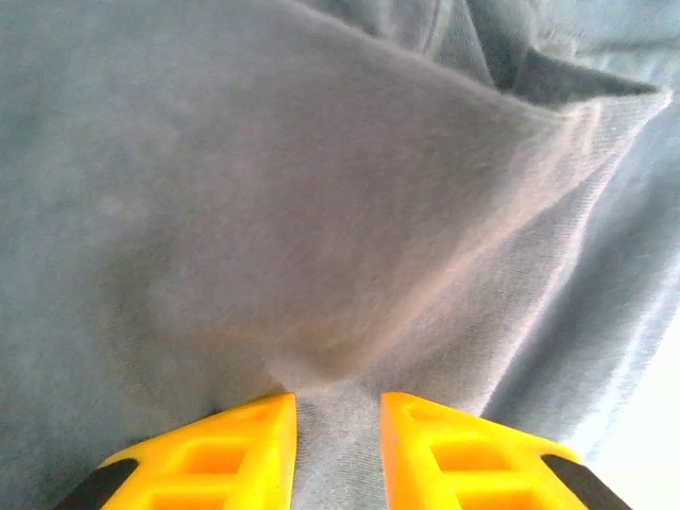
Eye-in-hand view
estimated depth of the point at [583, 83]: 9.9 centimetres
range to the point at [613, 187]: 11.4 centimetres
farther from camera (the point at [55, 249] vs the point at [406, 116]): The point at [406, 116]
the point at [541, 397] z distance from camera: 11.5 centimetres
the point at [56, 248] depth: 6.8 centimetres
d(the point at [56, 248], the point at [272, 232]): 3.7 centimetres
